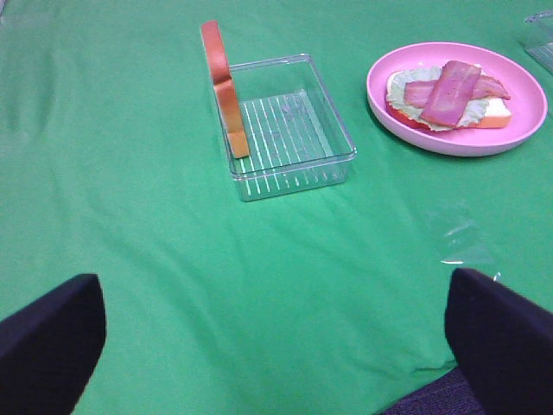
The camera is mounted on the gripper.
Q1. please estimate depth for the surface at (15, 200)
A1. ~47.3 cm

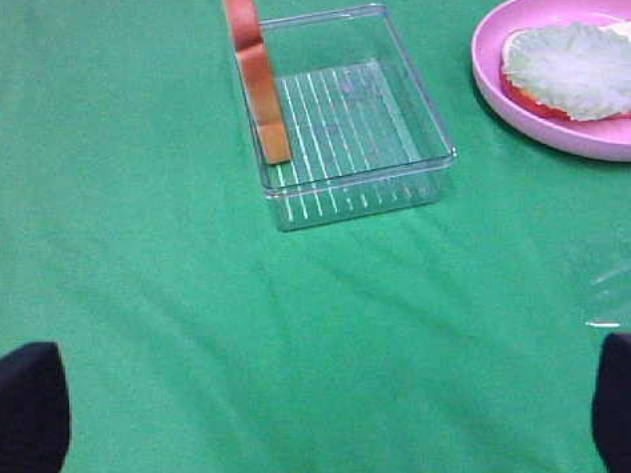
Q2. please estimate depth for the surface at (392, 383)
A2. ~38.7 cm

